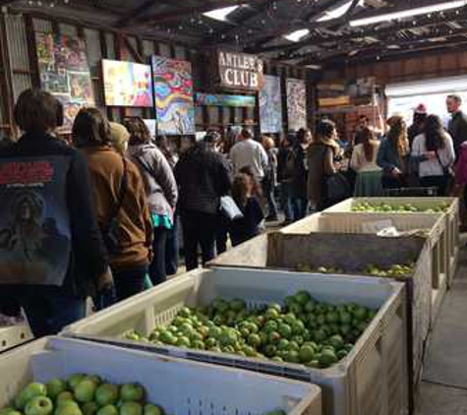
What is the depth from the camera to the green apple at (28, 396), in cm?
145.1
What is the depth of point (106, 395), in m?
1.430
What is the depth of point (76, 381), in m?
1.501
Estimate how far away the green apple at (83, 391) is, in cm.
144.6
